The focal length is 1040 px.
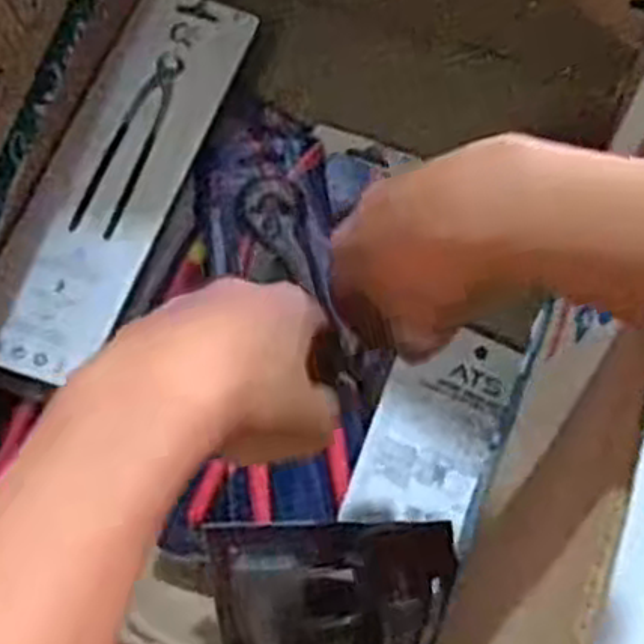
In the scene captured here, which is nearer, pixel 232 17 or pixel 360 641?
pixel 360 641

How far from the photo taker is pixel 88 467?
31.3 centimetres

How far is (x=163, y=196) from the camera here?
2.052ft

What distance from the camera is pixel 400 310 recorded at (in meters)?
0.413

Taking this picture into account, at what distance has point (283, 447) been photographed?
38.6cm

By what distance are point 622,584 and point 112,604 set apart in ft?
3.890

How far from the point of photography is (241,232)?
648mm

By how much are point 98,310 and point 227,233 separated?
9.7 centimetres

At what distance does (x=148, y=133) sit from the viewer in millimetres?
651

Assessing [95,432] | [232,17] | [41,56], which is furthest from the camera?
[232,17]

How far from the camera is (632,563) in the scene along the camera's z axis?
1.356m

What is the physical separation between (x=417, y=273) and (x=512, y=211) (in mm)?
62

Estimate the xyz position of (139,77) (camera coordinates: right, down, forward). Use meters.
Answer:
(-0.116, -0.156, 0.664)

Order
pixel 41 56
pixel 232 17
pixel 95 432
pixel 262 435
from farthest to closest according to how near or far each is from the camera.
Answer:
1. pixel 232 17
2. pixel 41 56
3. pixel 262 435
4. pixel 95 432

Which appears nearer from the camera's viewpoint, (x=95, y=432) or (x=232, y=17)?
(x=95, y=432)

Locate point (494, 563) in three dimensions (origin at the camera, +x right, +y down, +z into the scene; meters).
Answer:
(0.071, 0.099, 0.426)

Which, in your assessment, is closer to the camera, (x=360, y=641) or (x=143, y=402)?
(x=143, y=402)

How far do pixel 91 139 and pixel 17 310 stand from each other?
12.2 cm

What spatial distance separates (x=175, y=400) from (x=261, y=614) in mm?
274

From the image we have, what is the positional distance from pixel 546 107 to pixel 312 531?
316 mm

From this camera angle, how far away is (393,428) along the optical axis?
0.621 meters

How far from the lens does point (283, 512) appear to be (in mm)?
609

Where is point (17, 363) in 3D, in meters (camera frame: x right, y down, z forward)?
(-0.170, 0.023, 0.594)
